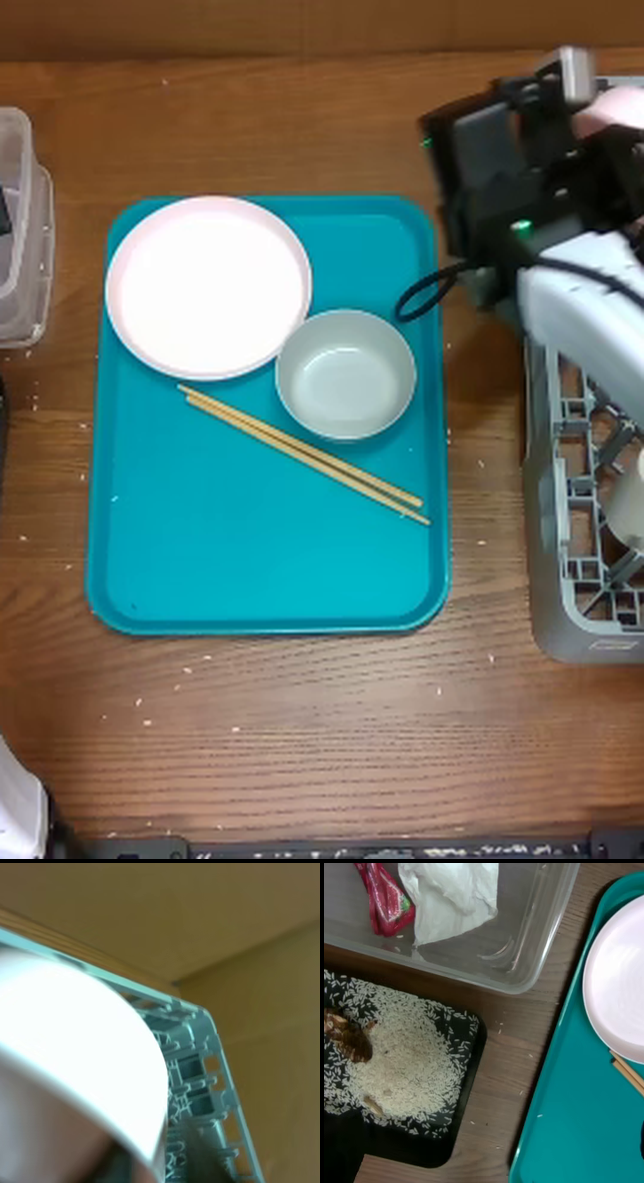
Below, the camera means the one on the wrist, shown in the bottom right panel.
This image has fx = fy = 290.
1. Which way is the red wrapper near <383, 903> from the fingertips, left or right, and how far? Tell me briefly.
Estimate: 11.5 cm left.
2. Need to align with the napkin near <449, 899>: what's my horizontal and vertical correction? Tell me briefly.
Just 5.2 cm left and 5.9 cm up.
3. Along the approach axis only, how far from the fingertips to the brown scrap near <348, 1036>? Tell me briefly.
Approximately 19.6 cm.
